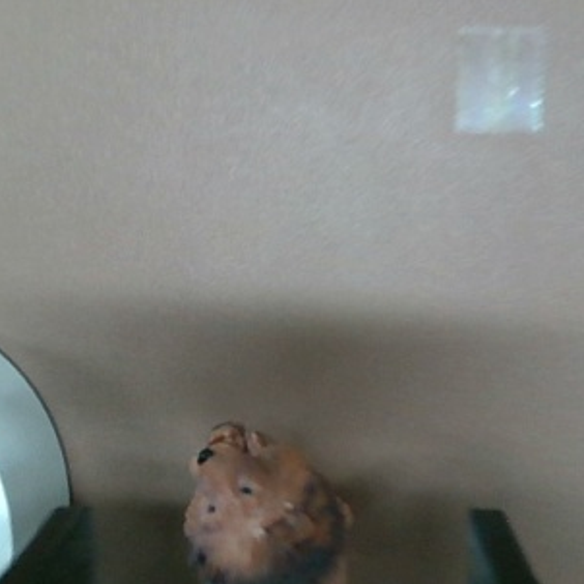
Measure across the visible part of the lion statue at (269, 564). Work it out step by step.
Actual size ≈ 3.3 cm
Edges: (192, 564), (347, 564)
Size in the image = 347 - 192 = 155 px
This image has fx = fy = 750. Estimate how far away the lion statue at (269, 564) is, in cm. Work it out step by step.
Distance = focal length × actual size / size in the image = 750 × 3.3 / 155 = 16.0 cm
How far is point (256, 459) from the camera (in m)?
0.159
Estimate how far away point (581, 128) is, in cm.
21.1
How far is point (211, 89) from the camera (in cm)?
21.5
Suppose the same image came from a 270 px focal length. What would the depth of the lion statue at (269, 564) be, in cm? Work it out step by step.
Distance = focal length × actual size / size in the image = 270 × 3.3 / 155 = 5.7 cm
